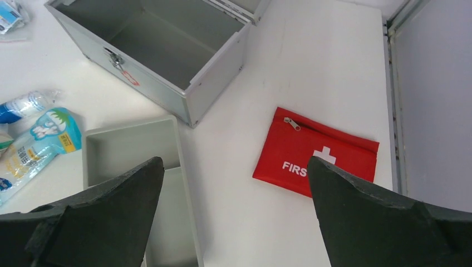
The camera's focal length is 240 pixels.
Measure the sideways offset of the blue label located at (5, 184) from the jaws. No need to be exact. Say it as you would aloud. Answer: left by three hundred thirty-seven millimetres
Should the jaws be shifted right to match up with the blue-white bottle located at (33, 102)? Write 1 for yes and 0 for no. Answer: 0
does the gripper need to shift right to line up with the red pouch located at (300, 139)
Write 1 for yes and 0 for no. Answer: 1
